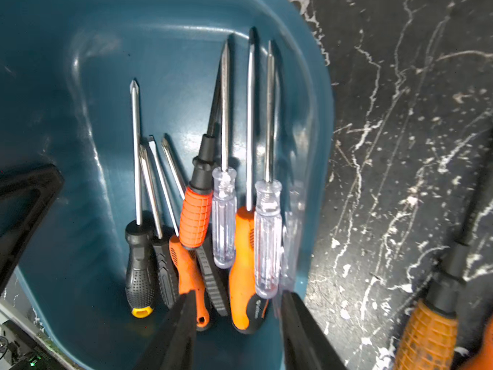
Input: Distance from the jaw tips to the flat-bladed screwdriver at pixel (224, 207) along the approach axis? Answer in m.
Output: 0.066
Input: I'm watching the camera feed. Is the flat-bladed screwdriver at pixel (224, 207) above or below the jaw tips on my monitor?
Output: above
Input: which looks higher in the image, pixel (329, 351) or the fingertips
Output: the fingertips
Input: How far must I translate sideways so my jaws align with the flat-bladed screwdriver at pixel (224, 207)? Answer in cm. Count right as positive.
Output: -1.1
